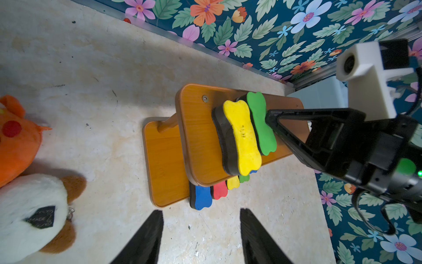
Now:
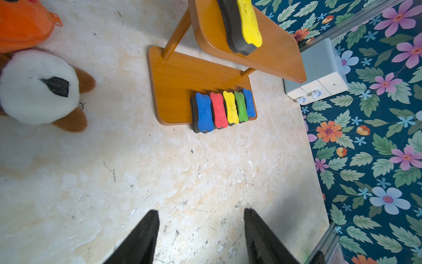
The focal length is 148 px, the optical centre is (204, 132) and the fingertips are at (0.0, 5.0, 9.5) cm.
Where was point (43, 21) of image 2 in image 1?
[27, 148]
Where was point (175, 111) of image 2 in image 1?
[172, 190]
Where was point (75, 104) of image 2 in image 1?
[62, 224]
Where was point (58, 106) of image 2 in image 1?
[42, 238]
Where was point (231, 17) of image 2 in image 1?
[227, 143]
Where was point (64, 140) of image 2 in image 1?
[50, 260]
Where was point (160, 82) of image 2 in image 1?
[155, 161]
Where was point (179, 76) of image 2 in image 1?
[176, 147]
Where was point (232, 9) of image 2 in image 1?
[228, 134]
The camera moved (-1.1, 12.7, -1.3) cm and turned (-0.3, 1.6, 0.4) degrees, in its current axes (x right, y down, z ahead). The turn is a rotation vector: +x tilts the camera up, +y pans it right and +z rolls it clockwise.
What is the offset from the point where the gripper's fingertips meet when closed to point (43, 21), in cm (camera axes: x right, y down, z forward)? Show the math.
In image 1: (27, 148)
Lens distortion: small
With the camera's turn undone = (27, 148) rotated by (0.3, -1.6, -0.4) degrees = (17, 149)
Parallax in y = 149 - 21 = 128 px
Pixels from centre = 149 - 132 = 17 px
Depth = (focal length * move down - pixels from centre * move ahead) / parallax = (148 * 12.7 - 17 * (-1.3)) / 128 = (1879.6 - (-22.1)) / 128 = 1901.7 / 128 = 14.9 cm
Right of the camera ~ -16.3 cm
Down from the camera ~ -10.6 cm
From the fingertips = (right, down, depth) - fingertips = (-16.3, -10.6, 14.9) - (0.0, 5.0, 9.5) = (-16.3, -15.6, 5.4) cm
Between the fingers? no
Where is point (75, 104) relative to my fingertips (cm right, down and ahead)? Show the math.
In image 1: (62, 224)
Lens distortion: small
With the camera's turn undone = (62, 224) rotated by (0.3, -1.6, -0.4) degrees = (55, 226)
Parallax in y = 226 - 104 = 122 px
Pixels from centre = 226 - 132 = 94 px
Depth = (focal length * move down - pixels from centre * move ahead) / parallax = (148 * 12.7 - 94 * (-1.3)) / 122 = (1879.6 - (-122.2)) / 122 = 2001.8 / 122 = 16.4 cm
Right of the camera = (x - centre x) * depth / focal length = (75 - 204) * 16.4 / 148 = -14.3 cm
Down from the camera = (y - centre y) * depth / focal length = (104 - 132) * 16.4 / 148 = -3.1 cm
From the fingertips = (right, down, depth) - fingertips = (-14.3, -3.1, 16.4) - (0.0, 5.0, 9.5) = (-14.3, -8.1, 6.9) cm
Between the fingers? no
